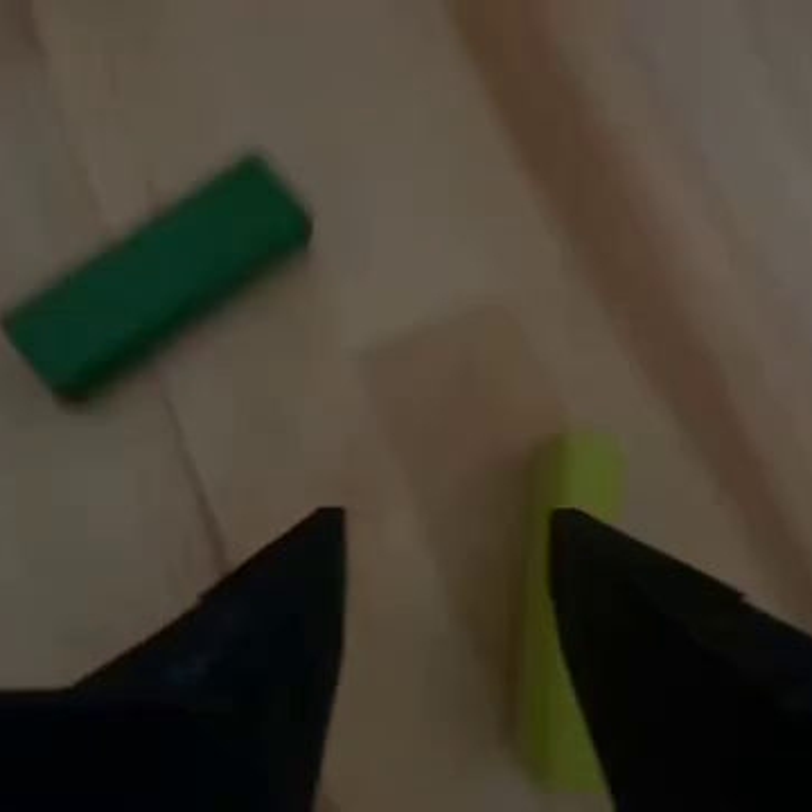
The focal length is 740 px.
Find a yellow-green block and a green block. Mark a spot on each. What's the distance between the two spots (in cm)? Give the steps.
Yellow-green block: pixel (580, 461), depth ≈ 17.0 cm
Green block: pixel (118, 305), depth ≈ 16.9 cm
Gap across the image ≈ 11.3 cm
Depth gap = 17.0 - 16.9 = 0.1 cm
Straight-line distance = √(gap across the image² + depth gap²) = √(11.3² + 0.1²) = 11.3 cm
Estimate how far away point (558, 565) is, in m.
0.099
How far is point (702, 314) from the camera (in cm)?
19.9
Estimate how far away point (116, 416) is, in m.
0.176
